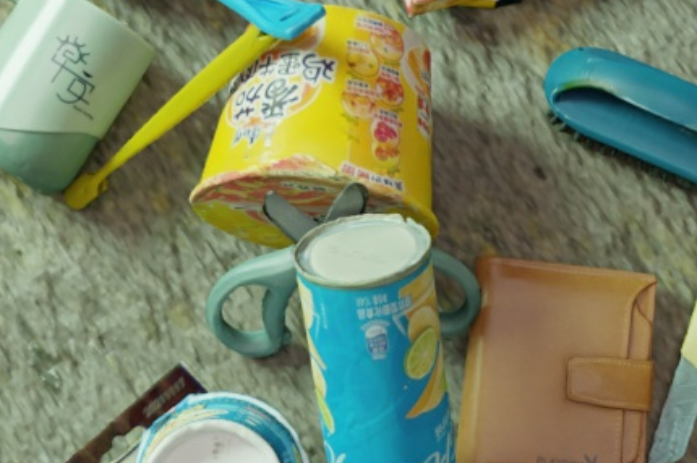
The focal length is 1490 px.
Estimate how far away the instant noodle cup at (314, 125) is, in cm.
83.8
